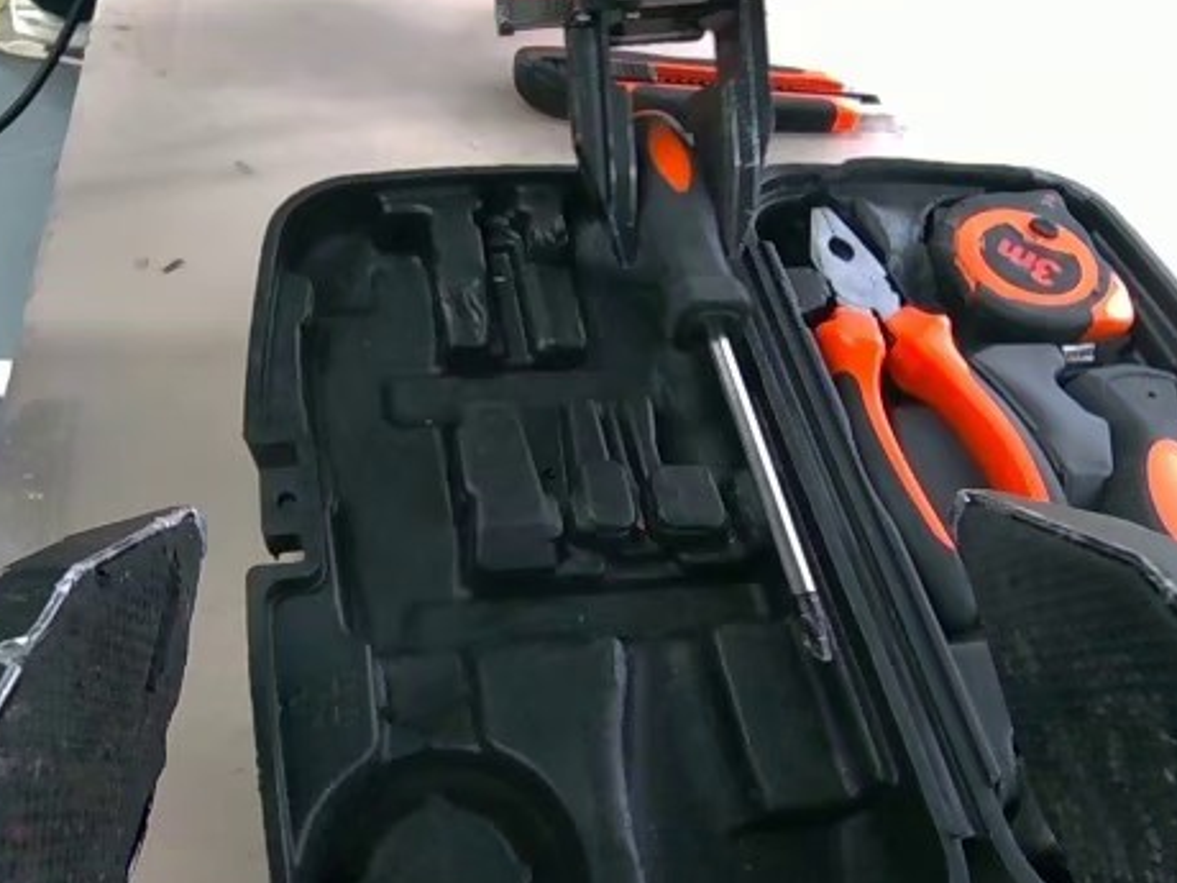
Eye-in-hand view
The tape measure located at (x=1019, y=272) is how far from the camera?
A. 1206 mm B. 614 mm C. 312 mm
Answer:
C.
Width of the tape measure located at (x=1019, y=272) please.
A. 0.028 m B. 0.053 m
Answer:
B.
